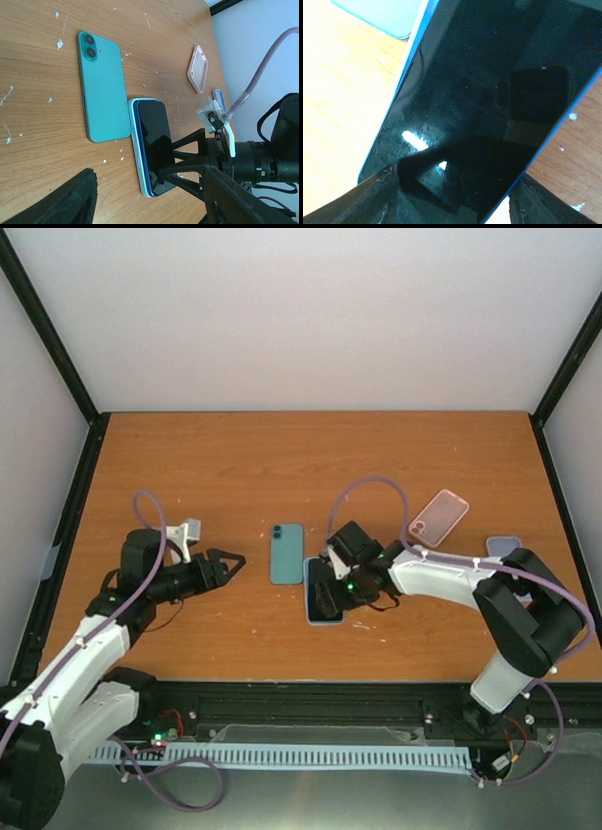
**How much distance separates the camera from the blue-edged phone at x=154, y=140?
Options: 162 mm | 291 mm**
291 mm

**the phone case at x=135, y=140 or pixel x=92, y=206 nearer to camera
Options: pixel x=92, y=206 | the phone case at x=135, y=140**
pixel x=92, y=206

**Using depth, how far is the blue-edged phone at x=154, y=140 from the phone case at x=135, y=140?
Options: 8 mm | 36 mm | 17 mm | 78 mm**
36 mm

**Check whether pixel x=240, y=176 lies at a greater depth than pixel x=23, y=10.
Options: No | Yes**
Yes

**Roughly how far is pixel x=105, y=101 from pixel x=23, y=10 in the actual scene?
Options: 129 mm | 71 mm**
129 mm

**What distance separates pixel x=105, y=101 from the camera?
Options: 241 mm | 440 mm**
241 mm

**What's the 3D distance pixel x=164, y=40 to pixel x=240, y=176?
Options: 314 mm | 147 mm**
314 mm

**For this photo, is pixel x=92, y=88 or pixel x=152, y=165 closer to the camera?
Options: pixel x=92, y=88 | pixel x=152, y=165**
pixel x=92, y=88

